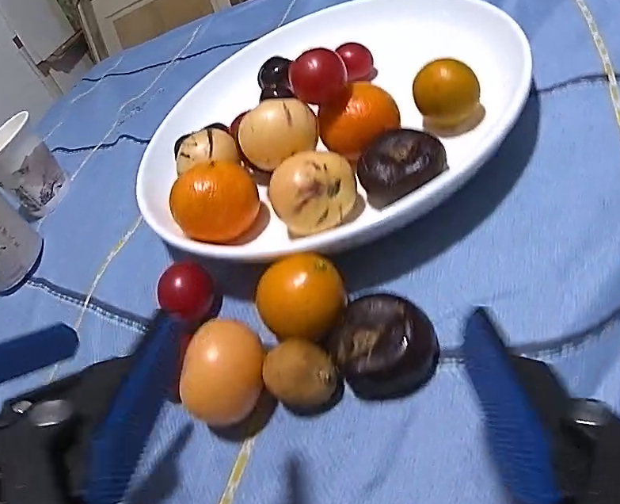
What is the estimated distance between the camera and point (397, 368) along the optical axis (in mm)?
171

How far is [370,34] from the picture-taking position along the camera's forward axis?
1.138ft

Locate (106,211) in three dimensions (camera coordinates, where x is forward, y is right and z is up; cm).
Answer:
(37.0, -16.5, 3.0)

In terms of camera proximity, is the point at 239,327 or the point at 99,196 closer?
the point at 239,327

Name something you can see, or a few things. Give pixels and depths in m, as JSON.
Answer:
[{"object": "red tomato", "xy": [188, 288], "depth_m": 0.236}, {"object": "pale orange fruit", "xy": [221, 368], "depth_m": 0.182}, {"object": "white oval plate", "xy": [503, 45], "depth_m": 0.255}, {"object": "paper cup", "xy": [21, 165], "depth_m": 0.381}]

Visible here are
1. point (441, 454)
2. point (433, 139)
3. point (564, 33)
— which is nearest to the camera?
point (441, 454)

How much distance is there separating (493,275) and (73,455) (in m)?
0.17

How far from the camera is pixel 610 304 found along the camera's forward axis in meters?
0.15

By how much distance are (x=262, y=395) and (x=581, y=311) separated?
13.6 cm

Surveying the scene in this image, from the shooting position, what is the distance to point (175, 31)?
640 millimetres

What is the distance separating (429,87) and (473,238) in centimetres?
8.3

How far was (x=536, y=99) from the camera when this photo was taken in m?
0.25

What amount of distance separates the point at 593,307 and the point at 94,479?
0.17 m

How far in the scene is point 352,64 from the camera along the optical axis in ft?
1.01

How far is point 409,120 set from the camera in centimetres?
27.7

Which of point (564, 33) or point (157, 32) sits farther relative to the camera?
point (157, 32)

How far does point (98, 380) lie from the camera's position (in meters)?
0.09

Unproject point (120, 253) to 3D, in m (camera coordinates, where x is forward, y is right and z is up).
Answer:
(0.321, -0.131, -0.004)
